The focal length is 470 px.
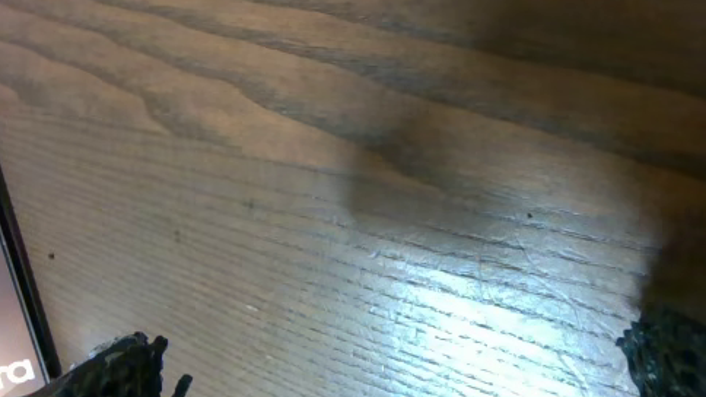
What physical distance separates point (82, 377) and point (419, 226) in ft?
0.257

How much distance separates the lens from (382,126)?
0.402 ft

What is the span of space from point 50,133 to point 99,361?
0.149m

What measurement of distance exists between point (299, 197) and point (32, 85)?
0.135m

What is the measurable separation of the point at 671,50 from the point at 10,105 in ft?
0.788

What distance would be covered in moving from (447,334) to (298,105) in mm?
75

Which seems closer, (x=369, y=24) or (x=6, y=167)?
(x=369, y=24)

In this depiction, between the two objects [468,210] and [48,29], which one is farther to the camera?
[48,29]

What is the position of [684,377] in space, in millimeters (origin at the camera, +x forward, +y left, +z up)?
(86, -63, -34)

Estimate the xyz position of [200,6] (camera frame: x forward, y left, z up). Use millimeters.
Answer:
(145, 46, 58)

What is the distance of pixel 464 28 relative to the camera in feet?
0.350

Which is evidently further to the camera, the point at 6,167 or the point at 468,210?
the point at 6,167

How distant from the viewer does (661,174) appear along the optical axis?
9.3 centimetres

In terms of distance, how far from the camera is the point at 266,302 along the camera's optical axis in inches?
6.13

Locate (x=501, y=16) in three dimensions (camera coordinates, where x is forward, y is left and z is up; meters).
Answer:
(0.102, -0.033, 0.040)

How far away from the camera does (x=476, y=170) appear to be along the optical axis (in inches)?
4.42

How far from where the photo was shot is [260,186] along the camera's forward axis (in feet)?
0.483

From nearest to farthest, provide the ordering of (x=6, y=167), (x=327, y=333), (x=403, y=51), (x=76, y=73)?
(x=403, y=51) < (x=327, y=333) < (x=76, y=73) < (x=6, y=167)

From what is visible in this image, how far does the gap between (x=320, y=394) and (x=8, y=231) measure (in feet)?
0.571

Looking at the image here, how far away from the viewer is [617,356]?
0.343 ft

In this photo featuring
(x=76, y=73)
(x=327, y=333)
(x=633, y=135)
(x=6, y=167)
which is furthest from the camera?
(x=6, y=167)

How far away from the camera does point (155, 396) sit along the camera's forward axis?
0.100m

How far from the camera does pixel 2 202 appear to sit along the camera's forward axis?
8.96 inches
